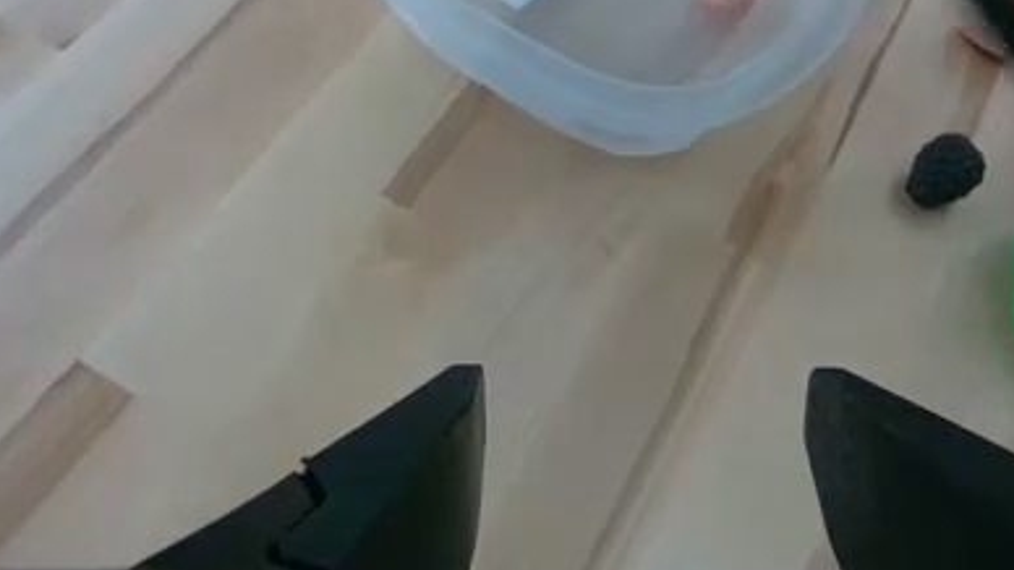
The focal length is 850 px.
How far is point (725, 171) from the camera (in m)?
0.302
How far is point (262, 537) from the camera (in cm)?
6.3
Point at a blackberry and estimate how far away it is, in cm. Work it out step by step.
Position in the image: (944, 176)
Opposite edges: (914, 203), (973, 144)
Span in pixels = √((973 − 914)² + (203 − 144)²) = 83 px
Physical span ≈ 2.8 cm
Distance = focal length × physical span ÷ span in pixels = 850 × 2.8 ÷ 83 = 28.7 cm
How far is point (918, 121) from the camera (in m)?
0.319
